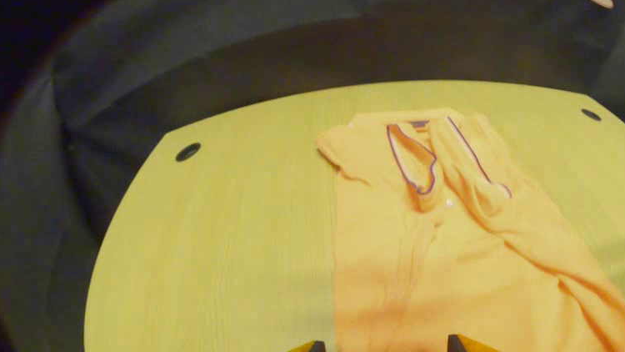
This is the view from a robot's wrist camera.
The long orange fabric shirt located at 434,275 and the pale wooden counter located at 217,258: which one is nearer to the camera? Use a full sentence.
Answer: When the long orange fabric shirt located at 434,275 and the pale wooden counter located at 217,258 are compared by distance to the camera, the closer is the long orange fabric shirt.
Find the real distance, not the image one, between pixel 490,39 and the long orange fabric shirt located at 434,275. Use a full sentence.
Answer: The distance from pixel 490,39 to the long orange fabric shirt located at 434,275 is 58.0 centimetres.
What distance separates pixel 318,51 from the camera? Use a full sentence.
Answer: In this image, the depth of pixel 318,51 is roughly 51.1 centimetres.
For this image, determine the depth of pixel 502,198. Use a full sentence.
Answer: From the lens, pixel 502,198 is about 21.0 centimetres away.
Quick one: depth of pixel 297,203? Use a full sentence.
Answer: Pixel 297,203 appears at a camera distance of 30.3 centimetres.
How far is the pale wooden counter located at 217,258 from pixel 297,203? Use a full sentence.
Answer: Going straight from the pale wooden counter located at 217,258 to pixel 297,203 covers 11.3 centimetres.
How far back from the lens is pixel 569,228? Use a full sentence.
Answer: Pixel 569,228 has a depth from the camera of 17.0 centimetres.
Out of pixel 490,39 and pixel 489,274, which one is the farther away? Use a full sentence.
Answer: Out of pixel 490,39 and pixel 489,274, the one further from the camera is pixel 490,39.
